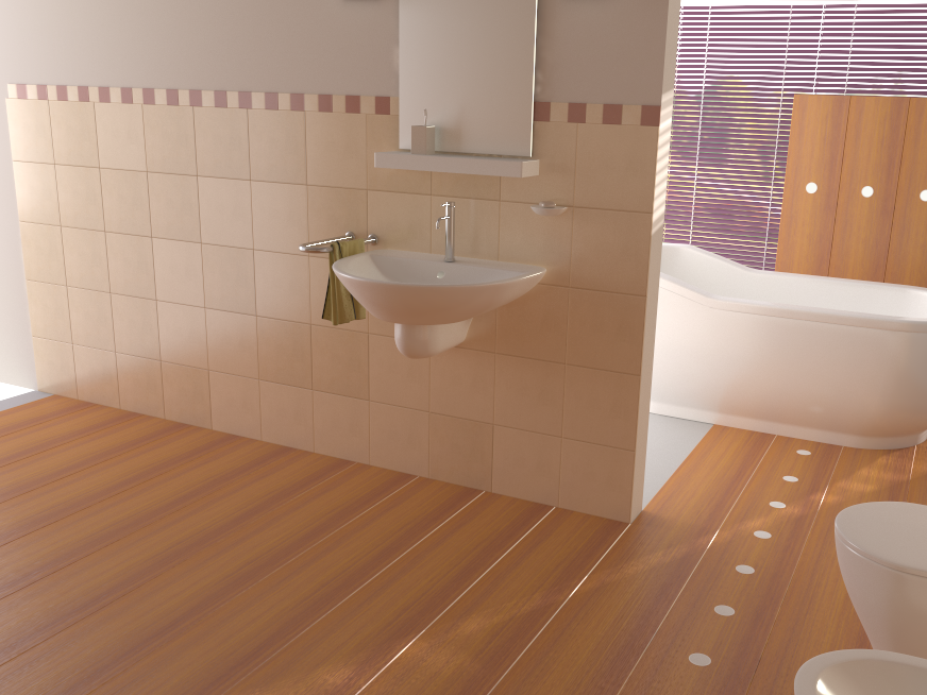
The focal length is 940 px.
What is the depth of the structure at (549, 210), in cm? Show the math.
Edge pixels: (530, 207), (566, 210)
Physical size ≈ 11.8 cm
Apparent size = sqrt((566 - 530)^2 + (210 - 207)^2) = 36 px
Depth = focal length * physical size / apparent size = 940 * 11.8 / 36 = 308.1 cm
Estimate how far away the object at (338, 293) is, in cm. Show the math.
Edge pixels: (343, 240), (344, 323)
Physical size ≈ 29.5 cm
Apparent size = sqrt((344 - 343)^2 + (323 - 240)^2) = 83 px
Depth = focal length * physical size / apparent size = 940 * 29.5 / 83 = 334.1 cm
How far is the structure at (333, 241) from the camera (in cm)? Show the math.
Edge pixels: (298, 247), (376, 235)
Physical size ≈ 27.9 cm
Apparent size = sqrt((376 - 298)^2 + (247 - 235)^2) = 79 px
Depth = focal length * physical size / apparent size = 940 * 27.9 / 79 = 332.0 cm
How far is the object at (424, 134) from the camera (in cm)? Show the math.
Edge pixels: (426, 109), (424, 154)
Physical size ≈ 15.2 cm
Apparent size = sqrt((426 - 424)^2 + (154 - 109)^2) = 45 px
Depth = focal length * physical size / apparent size = 940 * 15.2 / 45 = 317.5 cm
